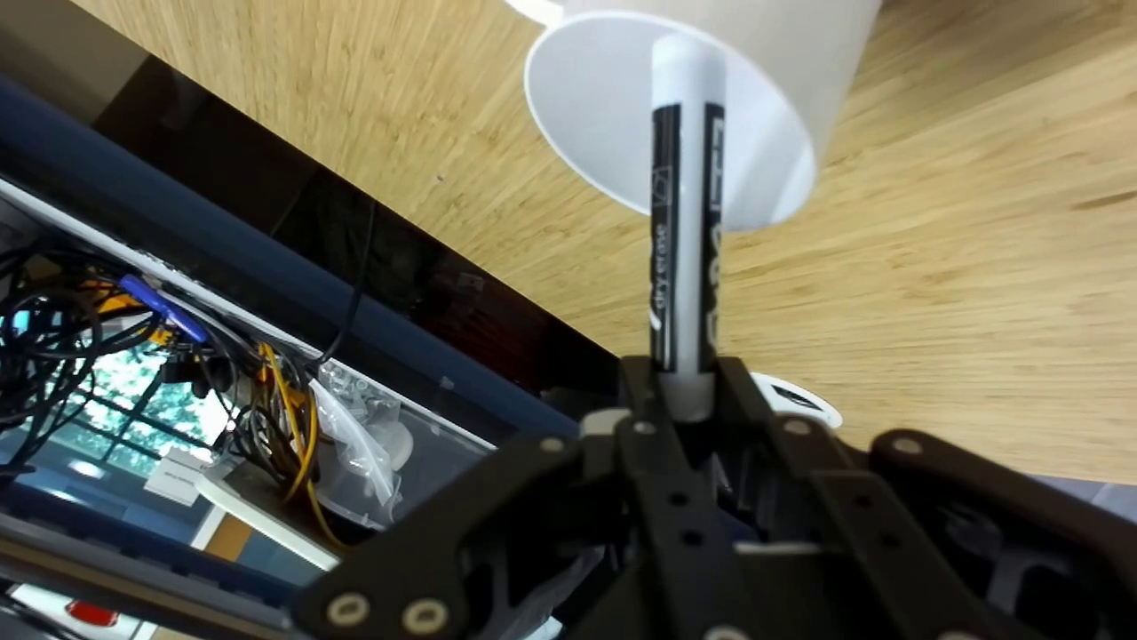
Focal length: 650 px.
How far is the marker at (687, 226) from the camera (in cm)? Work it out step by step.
Real span: about 1.6 cm
Opposite edges: (653, 226), (721, 226)
Apparent span = 721 - 653 = 68 px
Distance = focal length * real span / apparent span = 650 * 1.6 / 68 = 15.3 cm
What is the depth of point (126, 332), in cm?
78.5
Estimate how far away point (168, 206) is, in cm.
59.2
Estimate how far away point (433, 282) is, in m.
1.207
